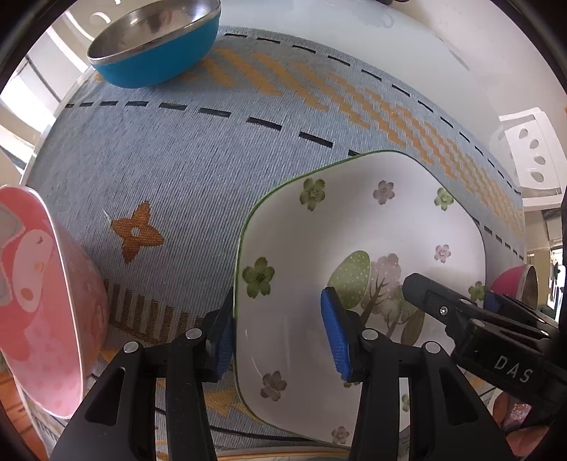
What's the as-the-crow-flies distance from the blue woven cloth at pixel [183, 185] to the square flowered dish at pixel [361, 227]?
Estimated: 0.118 m.
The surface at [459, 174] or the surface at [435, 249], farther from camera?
Farther: the surface at [459, 174]
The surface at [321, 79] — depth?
0.163 m, roughly.
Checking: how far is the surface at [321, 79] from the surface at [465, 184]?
0.193 m or so.
